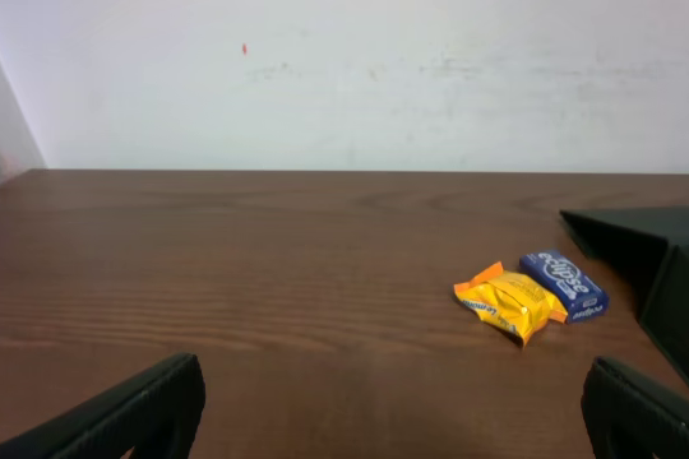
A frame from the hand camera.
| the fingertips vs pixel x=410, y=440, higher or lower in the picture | Higher |
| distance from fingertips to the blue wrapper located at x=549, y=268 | 307 mm |
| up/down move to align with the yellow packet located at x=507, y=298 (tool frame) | Down: 123 mm |
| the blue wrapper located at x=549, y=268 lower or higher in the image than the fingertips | Higher |
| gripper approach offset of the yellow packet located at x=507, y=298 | 203 mm |
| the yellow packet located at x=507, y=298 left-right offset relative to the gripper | Right: 94 mm |
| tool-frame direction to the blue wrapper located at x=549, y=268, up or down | Down |
